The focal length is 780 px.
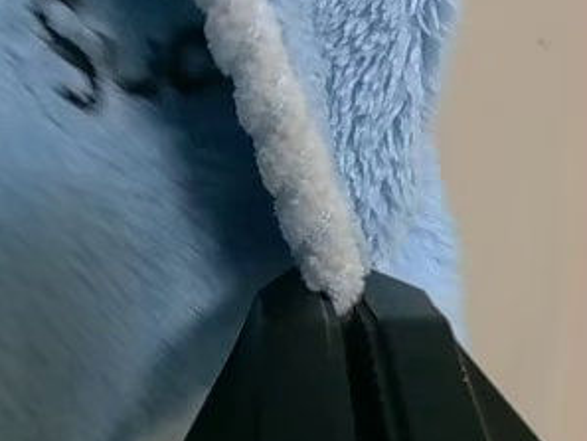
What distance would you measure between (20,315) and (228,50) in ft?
0.11

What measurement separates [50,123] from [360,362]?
3.8cm

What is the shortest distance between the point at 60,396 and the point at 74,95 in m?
0.03

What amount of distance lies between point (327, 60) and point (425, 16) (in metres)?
0.02

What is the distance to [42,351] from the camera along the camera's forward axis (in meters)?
0.07

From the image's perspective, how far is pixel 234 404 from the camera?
0.07 m

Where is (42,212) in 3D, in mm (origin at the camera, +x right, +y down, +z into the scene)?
(-24, -1, 74)

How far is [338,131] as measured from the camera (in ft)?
0.32

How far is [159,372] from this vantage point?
0.09 metres

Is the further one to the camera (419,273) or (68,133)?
(419,273)

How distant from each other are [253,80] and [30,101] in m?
0.02

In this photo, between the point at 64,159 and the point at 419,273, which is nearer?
the point at 64,159

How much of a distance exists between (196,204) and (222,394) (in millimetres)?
25

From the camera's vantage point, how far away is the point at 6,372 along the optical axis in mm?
71

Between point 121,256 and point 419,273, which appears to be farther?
point 419,273

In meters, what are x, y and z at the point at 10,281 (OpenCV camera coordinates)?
(-0.026, 0.006, 0.071)

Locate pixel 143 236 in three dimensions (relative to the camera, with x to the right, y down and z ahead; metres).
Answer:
(-0.016, 0.002, 0.084)

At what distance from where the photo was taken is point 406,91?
0.10 metres

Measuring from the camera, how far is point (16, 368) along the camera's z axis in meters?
0.07

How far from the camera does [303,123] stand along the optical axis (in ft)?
0.27

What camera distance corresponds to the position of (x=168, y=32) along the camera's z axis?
0.08 metres
